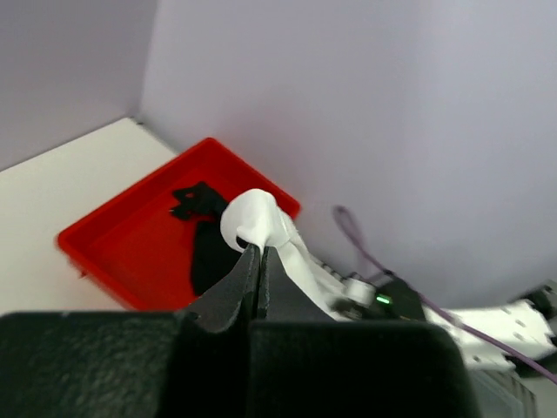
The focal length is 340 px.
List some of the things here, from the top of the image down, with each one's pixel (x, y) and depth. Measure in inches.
red tray: [131, 246]; 26.2 in
black cloth: [212, 259]; 27.1 in

